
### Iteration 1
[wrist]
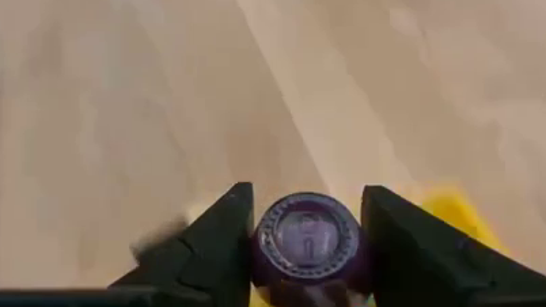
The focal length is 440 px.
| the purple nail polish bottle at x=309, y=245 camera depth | 8.3 centimetres |

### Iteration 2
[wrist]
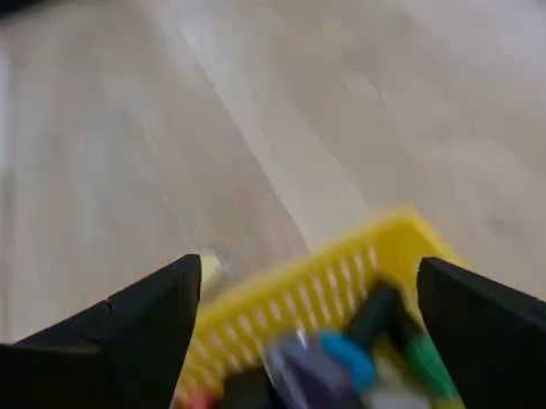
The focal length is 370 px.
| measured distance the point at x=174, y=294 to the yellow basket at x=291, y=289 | 7.4 centimetres |
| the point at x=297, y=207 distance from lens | 23.2 centimetres |
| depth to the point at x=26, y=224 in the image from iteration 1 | 24.9 centimetres |
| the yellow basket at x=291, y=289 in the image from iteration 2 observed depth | 15.0 centimetres |
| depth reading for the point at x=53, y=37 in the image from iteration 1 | 32.9 centimetres |
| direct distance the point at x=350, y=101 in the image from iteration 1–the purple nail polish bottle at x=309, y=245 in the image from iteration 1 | 19.9 centimetres |
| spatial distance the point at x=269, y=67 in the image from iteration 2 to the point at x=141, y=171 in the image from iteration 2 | 14.4 centimetres |
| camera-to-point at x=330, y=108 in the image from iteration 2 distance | 27.9 centimetres |
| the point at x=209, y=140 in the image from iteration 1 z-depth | 26.6 centimetres |
